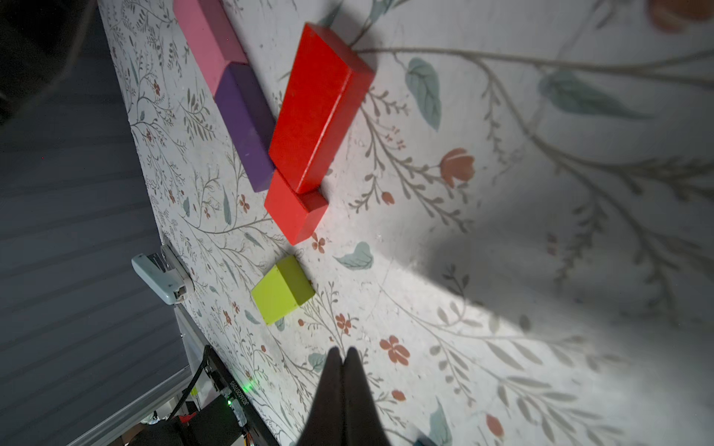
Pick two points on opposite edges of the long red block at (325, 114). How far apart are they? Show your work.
True size ≈ 3.2 cm
Edge pixels: (283, 102), (351, 122)
Apparent size = √((351 − 283)² + (122 − 102)²) = 71 px
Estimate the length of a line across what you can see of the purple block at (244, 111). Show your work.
True size ≈ 5.9 cm
Edge pixels: (226, 67), (272, 175)
Apparent size = √((272 − 226)² + (175 − 67)²) = 117 px
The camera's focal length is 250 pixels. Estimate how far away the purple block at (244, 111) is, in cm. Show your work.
Depth = focal length × true size ÷ apparent size = 250 × 5.9 ÷ 117 = 12.6 cm
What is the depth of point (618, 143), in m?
0.060
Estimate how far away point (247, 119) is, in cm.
13.4
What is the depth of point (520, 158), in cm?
7.4
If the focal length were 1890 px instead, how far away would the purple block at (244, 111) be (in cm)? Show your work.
Depth = focal length × true size ÷ apparent size = 1890 × 5.9 ÷ 117 = 95.3 cm
